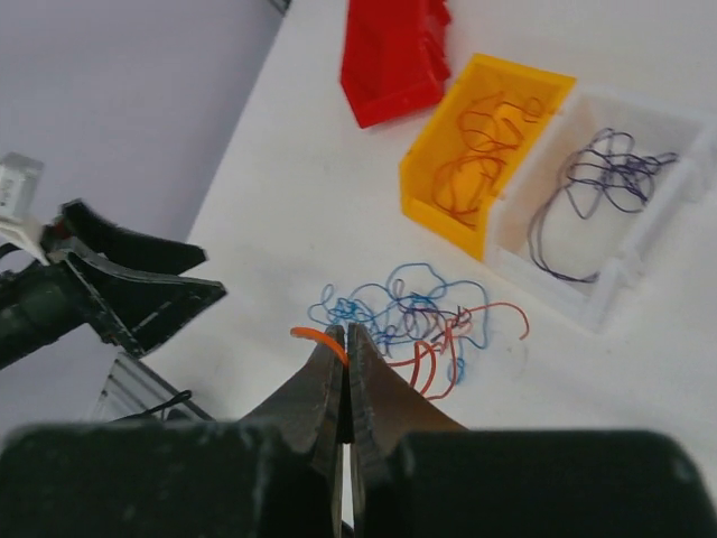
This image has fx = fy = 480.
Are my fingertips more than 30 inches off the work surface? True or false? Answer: False
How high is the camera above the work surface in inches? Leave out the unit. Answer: 18.4
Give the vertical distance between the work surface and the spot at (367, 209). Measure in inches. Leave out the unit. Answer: 0.0
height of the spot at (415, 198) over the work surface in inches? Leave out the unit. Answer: 1.6
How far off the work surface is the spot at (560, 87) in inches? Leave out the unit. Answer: 3.2
